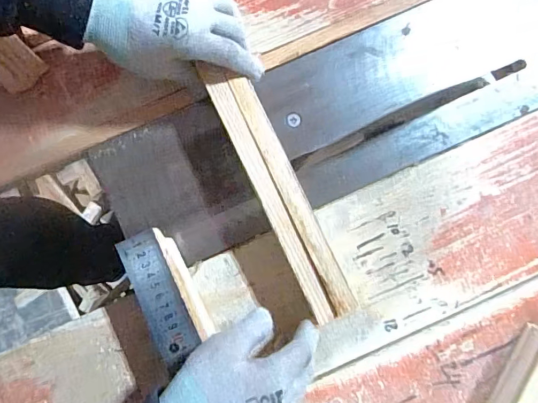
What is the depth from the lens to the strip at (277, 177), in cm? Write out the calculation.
Edge pixels: (219, 68), (338, 315)
Actual span across the line of sight ≈ 25.1 cm
Apparent span = √((338 - 219)² + (315 - 68)²) = 274 px
Focal length ≈ 420 px
Distance from the camera = focal length · actual span / apparent span = 420 · 25.1 / 274 = 38.5 cm
